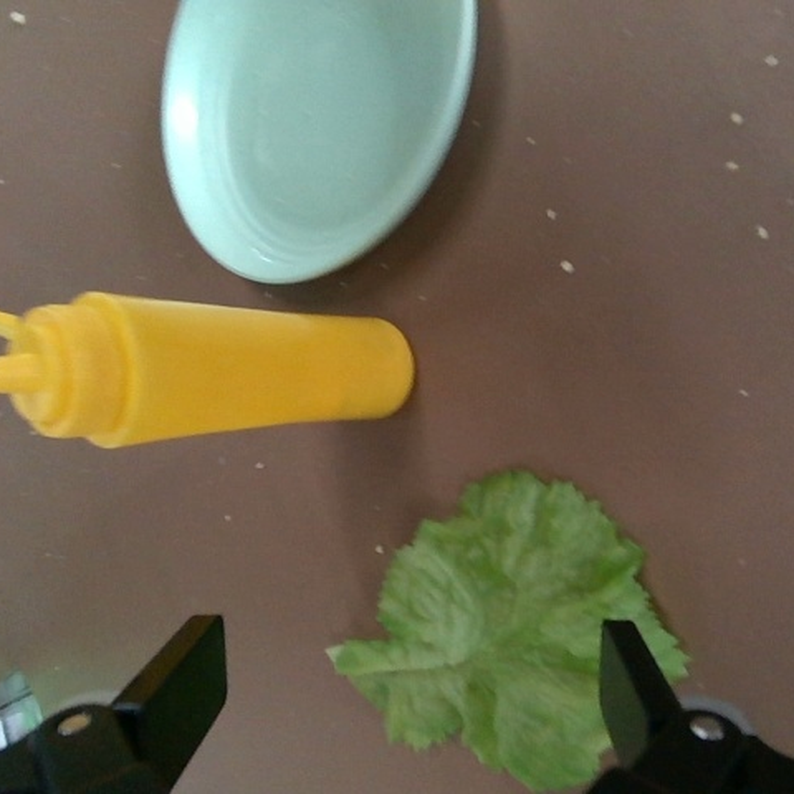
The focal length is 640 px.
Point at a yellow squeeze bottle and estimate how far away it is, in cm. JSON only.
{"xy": [113, 371], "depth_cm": 17.5}
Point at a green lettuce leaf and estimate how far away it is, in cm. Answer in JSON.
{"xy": [498, 596], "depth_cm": 26.1}
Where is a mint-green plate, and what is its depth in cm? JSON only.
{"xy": [311, 111], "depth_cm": 32.1}
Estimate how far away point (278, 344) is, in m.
0.228
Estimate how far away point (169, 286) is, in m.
0.396
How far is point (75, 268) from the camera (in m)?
0.455
